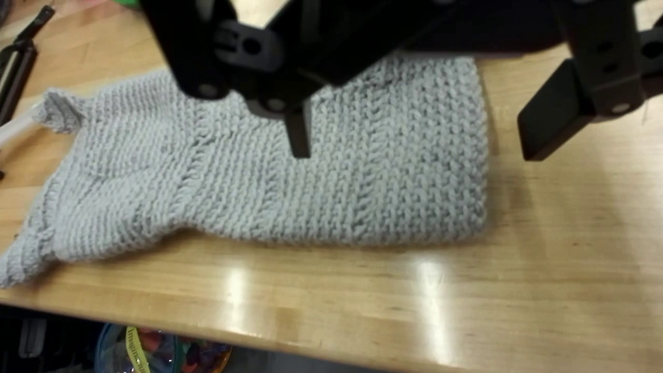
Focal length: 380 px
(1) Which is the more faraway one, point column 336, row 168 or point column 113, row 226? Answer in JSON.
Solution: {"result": "point column 113, row 226"}
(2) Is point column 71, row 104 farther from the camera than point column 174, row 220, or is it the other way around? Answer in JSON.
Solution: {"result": "point column 71, row 104"}
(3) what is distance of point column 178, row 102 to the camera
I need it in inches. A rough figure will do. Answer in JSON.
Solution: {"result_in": 9}
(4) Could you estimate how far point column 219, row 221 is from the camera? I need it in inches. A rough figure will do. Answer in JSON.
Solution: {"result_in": 8}
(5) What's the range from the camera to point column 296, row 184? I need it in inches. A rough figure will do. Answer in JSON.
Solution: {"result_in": 7}
